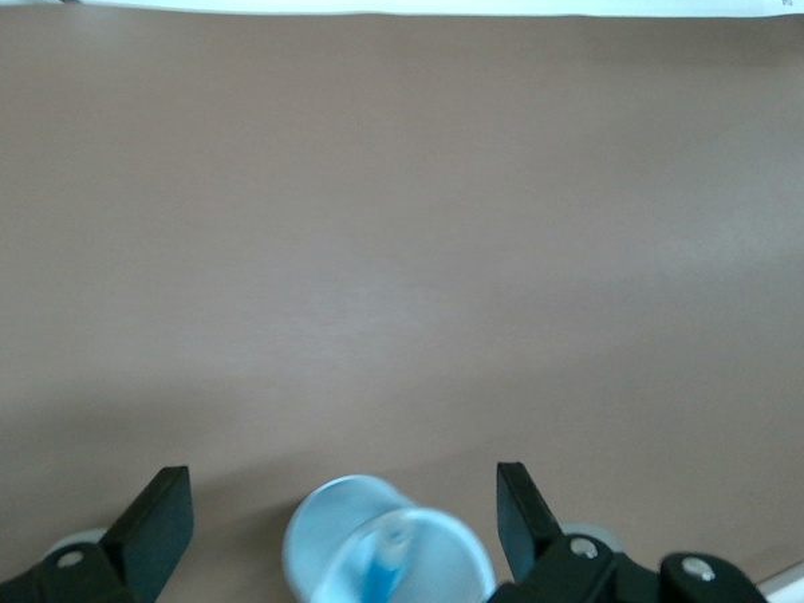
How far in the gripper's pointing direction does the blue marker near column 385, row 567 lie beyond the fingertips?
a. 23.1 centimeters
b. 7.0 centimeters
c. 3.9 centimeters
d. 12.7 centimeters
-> b. 7.0 centimeters
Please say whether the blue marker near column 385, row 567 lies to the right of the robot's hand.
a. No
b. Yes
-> b. Yes
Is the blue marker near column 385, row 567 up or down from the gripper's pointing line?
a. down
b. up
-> a. down
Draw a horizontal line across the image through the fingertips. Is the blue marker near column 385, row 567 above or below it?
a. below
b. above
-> a. below
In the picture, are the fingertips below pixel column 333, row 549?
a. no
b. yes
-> a. no
